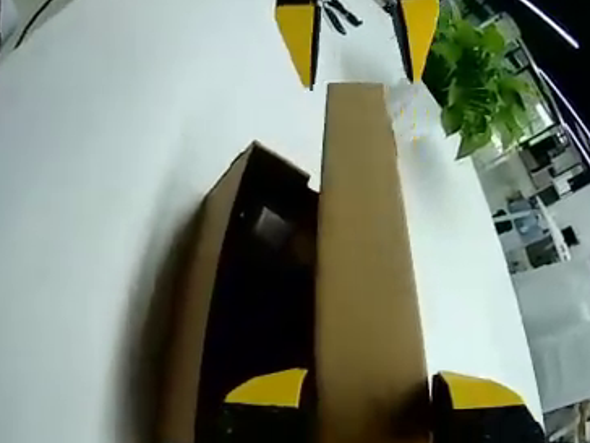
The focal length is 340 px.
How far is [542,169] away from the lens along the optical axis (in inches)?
177.74

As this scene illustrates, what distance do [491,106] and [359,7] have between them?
0.913 metres

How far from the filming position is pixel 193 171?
0.344m

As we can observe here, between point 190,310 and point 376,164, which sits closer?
point 376,164

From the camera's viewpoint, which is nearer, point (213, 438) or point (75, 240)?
point (213, 438)

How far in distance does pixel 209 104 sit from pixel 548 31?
5.776 m

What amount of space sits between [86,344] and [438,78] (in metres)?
0.706

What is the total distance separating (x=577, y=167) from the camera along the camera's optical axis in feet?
13.247

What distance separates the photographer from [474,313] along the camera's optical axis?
1.982 ft

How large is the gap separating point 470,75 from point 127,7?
0.620 m

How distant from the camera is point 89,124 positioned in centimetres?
28.0

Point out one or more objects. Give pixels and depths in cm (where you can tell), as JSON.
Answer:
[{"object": "brown cardboard shoe box", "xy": [211, 288], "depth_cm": 20.3}, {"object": "round white table", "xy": [60, 231]}, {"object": "green plant", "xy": [482, 85], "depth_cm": 56.6}]

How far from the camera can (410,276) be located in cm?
13.1

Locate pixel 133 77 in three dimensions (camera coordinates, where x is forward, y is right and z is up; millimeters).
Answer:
(338, -192, 161)

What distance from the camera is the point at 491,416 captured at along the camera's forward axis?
67 millimetres

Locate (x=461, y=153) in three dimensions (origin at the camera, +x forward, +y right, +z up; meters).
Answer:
(0.672, 0.357, 0.151)

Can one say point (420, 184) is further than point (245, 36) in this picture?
Yes

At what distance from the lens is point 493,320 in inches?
25.90
